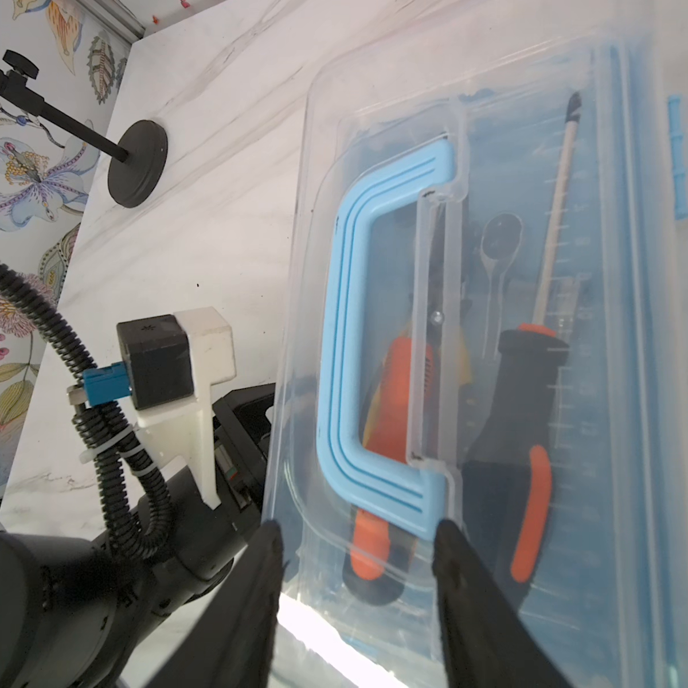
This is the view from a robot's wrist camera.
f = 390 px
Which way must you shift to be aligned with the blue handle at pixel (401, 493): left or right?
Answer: It's right for the blue handle at pixel (401, 493).
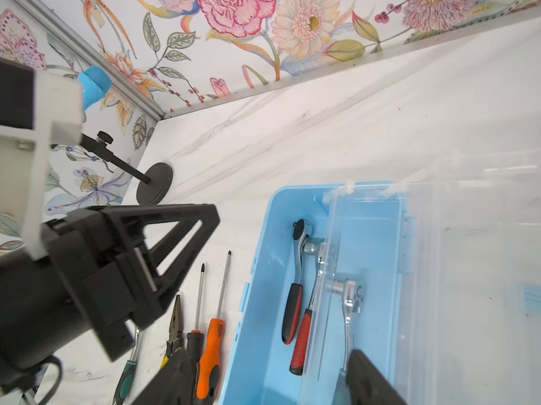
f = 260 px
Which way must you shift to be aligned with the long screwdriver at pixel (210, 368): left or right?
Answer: It's left for the long screwdriver at pixel (210, 368).
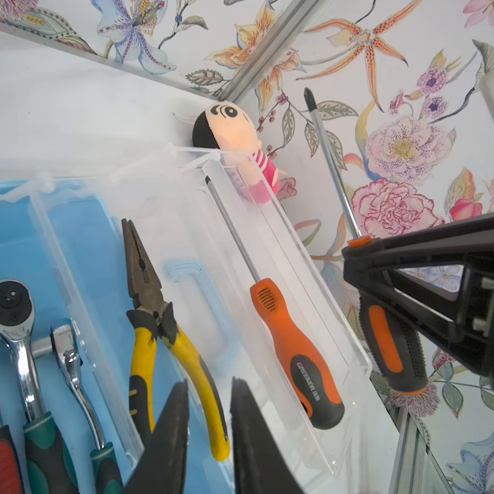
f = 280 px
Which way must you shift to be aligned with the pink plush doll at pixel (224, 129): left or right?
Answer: It's right for the pink plush doll at pixel (224, 129).
